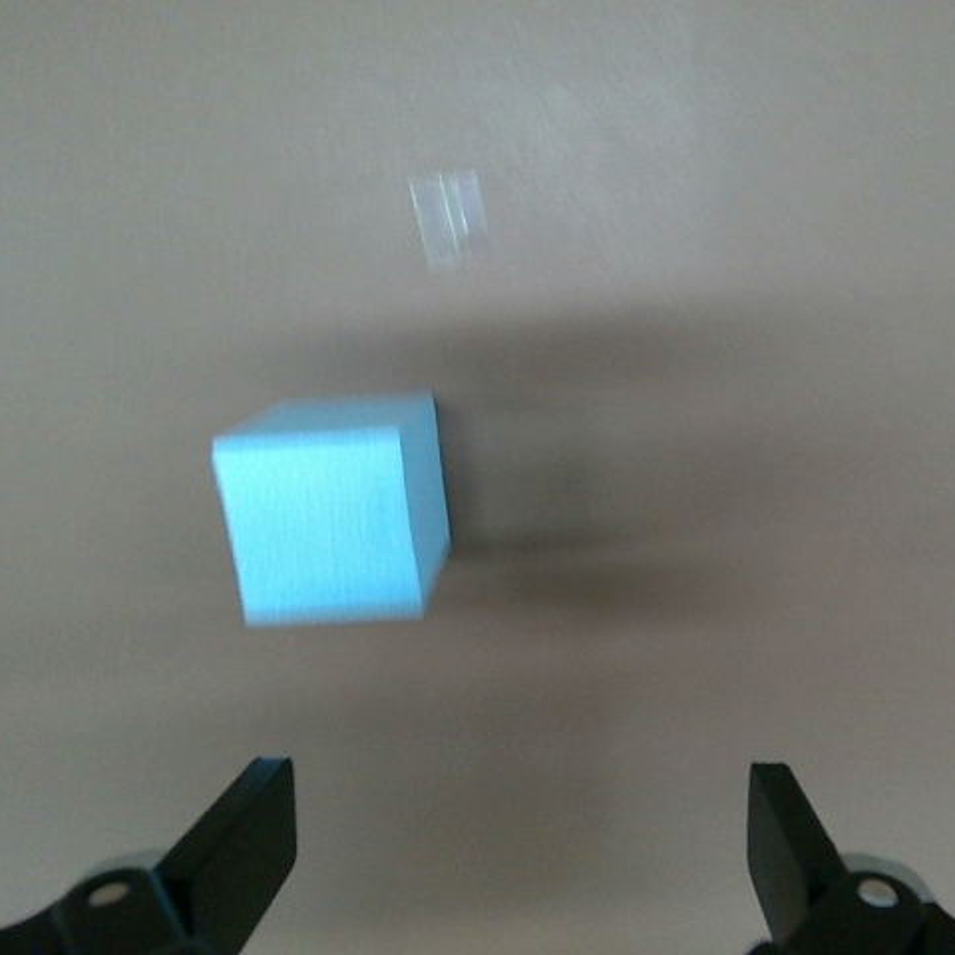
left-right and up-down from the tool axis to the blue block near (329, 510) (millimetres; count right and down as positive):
(-60, -50)
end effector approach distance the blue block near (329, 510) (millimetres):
61
